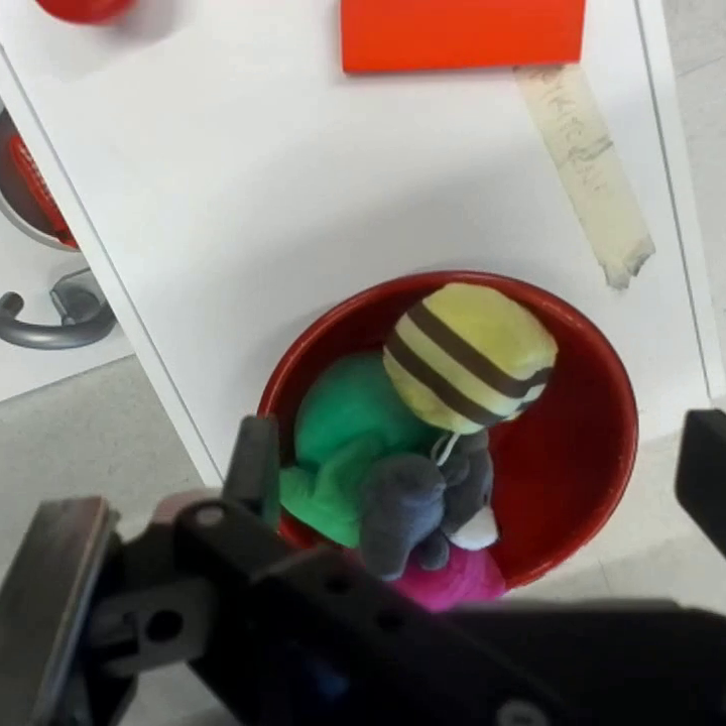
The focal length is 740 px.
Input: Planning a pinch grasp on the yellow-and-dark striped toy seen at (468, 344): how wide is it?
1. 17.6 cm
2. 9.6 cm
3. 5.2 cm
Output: 3
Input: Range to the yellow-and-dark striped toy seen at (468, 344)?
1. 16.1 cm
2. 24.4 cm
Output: 2
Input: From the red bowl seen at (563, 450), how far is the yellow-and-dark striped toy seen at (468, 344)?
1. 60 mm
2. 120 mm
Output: 2
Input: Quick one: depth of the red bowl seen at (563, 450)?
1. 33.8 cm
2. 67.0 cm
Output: 1
